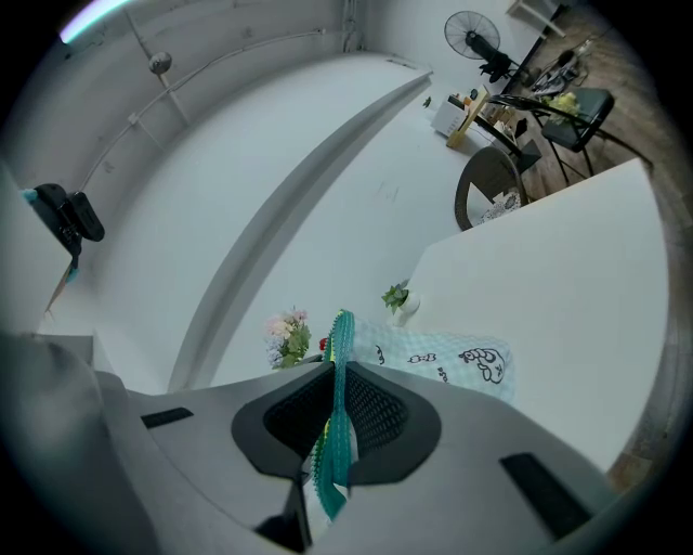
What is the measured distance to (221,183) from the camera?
0.692 m

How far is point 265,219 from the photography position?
0.761 meters

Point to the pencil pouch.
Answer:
(433, 362)

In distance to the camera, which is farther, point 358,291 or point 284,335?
point 358,291

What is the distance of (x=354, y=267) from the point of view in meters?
0.813

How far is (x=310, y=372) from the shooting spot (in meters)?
0.090

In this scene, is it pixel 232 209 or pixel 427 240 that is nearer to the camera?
pixel 232 209

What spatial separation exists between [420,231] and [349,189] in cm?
49.2

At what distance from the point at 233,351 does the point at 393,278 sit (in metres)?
0.890

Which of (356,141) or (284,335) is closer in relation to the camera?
(284,335)

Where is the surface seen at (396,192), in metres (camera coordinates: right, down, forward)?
(0.335, -0.556, 0.927)

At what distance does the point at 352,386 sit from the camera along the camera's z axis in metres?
0.092

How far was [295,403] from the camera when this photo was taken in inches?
2.54

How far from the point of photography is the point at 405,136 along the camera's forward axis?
1068mm

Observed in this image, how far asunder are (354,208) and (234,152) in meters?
0.844

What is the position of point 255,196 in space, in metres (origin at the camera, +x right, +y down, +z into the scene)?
(-0.427, -0.408, 0.686)

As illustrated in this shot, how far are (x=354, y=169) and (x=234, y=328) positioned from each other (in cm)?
116.0

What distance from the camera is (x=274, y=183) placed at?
0.708m
